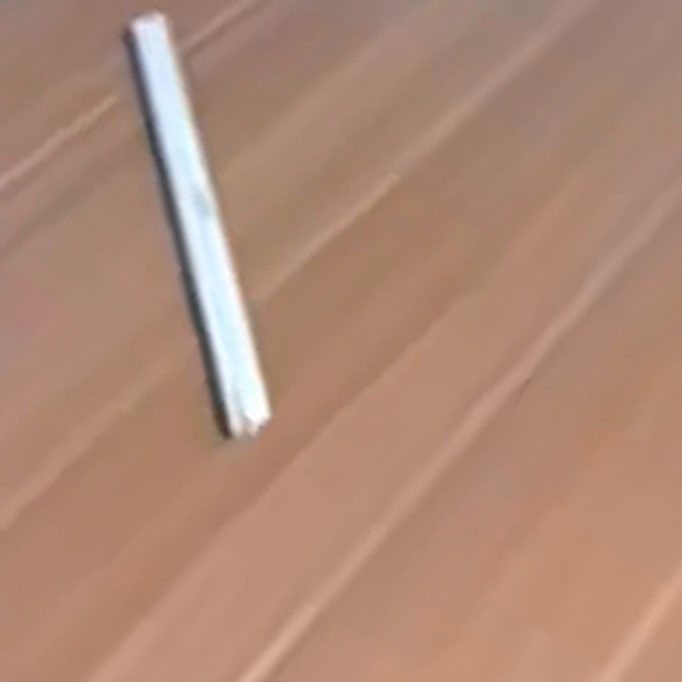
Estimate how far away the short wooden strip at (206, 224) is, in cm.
106.5
